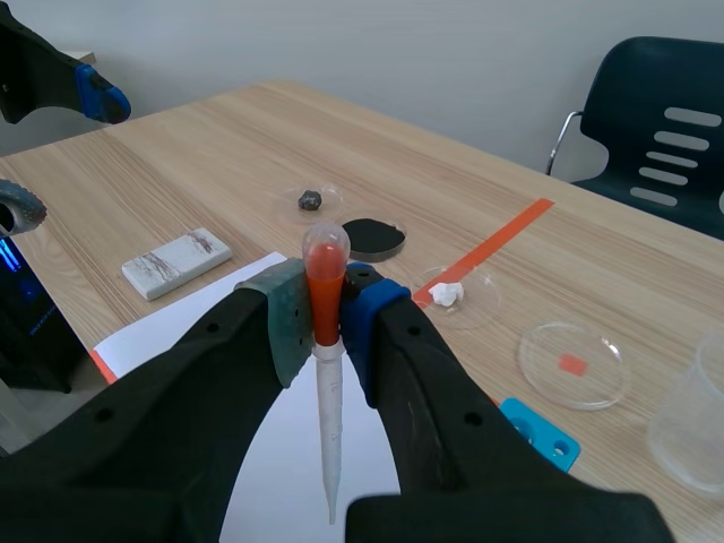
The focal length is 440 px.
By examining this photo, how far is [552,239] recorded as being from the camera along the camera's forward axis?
53.1 centimetres

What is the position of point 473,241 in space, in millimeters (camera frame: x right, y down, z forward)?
(124, -33, 528)

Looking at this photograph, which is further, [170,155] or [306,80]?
[306,80]

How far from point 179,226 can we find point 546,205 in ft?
1.558

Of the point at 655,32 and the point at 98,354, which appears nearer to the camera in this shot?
the point at 98,354

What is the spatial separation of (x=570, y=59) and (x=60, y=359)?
59.16 inches

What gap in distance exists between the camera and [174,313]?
435mm

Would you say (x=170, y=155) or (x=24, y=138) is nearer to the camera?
(x=170, y=155)

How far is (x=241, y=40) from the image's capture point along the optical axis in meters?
1.154

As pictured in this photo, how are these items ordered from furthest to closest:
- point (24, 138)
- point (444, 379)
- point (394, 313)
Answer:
point (24, 138) > point (394, 313) > point (444, 379)

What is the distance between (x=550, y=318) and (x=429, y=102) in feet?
3.014

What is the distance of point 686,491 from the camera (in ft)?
1.016

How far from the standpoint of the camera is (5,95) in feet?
0.834

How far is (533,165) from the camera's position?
124.4cm

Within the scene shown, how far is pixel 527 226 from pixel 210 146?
19.90 inches

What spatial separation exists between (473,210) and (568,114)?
75.5 centimetres

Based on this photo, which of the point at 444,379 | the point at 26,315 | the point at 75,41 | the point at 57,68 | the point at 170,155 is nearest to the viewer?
the point at 444,379

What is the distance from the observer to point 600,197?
0.600 metres

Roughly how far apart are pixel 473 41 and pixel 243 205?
2.661 ft

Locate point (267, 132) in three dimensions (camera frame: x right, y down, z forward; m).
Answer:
(-0.174, -0.233, 0.755)

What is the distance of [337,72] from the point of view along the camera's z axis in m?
1.185

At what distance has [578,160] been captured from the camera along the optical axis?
119.5 cm

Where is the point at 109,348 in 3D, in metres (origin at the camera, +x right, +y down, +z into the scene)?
(-0.238, 0.073, 0.401)
